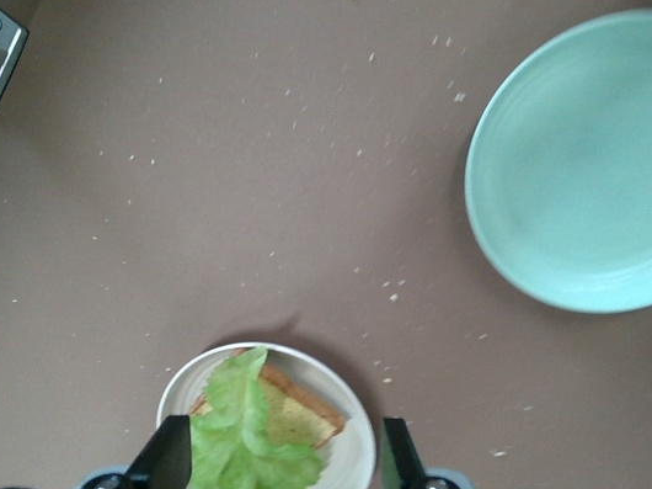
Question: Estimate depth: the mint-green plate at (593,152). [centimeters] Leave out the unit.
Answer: 34.1

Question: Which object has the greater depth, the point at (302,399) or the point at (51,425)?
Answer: point at (51,425)

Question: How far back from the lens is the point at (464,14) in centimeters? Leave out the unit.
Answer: 34.0

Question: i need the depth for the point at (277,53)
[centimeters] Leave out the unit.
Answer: 36.4

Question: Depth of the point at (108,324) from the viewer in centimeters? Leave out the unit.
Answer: 43.8

